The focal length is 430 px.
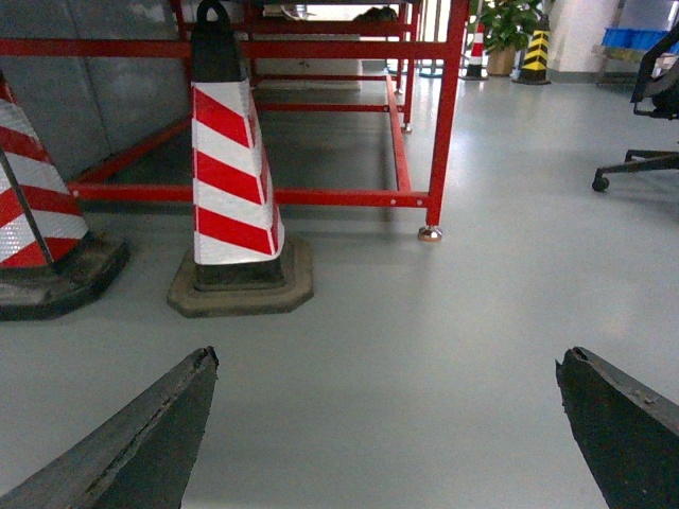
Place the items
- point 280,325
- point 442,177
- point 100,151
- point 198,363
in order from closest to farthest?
point 198,363 < point 280,325 < point 442,177 < point 100,151

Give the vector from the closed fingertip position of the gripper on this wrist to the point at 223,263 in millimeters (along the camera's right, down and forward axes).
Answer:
(-314, -22, 943)

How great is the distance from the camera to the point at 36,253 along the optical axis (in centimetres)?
101.0

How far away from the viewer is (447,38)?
1.06 m

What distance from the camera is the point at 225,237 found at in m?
1.02

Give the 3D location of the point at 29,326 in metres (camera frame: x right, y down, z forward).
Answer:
(-0.749, 0.149, 0.993)

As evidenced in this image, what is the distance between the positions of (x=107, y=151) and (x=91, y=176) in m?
0.36

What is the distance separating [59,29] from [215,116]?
1.10 meters

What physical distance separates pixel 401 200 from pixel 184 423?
1.27m

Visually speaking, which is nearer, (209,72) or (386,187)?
(209,72)

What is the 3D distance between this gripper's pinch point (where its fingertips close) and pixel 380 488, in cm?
66.4

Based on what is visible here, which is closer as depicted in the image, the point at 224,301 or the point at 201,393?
the point at 201,393

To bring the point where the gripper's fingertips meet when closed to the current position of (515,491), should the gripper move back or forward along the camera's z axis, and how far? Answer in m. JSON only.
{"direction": "forward", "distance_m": 0.568}

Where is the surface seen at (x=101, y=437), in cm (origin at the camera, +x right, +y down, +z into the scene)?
(-4.3, 3.0, 7.3)

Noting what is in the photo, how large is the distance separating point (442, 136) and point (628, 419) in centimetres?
120.5

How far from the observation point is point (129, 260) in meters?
1.26

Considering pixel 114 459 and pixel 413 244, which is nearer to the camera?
pixel 114 459

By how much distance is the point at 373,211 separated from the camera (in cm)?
156.4

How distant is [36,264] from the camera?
1020 mm

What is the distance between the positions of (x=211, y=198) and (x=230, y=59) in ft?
0.99

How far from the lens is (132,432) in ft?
0.24

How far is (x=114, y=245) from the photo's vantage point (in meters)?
1.21

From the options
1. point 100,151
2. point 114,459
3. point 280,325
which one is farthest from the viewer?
point 100,151

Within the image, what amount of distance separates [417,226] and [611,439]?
1.41m

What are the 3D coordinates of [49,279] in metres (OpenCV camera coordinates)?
(-0.731, 0.040, 1.035)

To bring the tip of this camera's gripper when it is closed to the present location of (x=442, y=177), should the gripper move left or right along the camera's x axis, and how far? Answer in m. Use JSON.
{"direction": "right", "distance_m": 0.276}

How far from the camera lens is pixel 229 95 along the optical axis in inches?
35.40
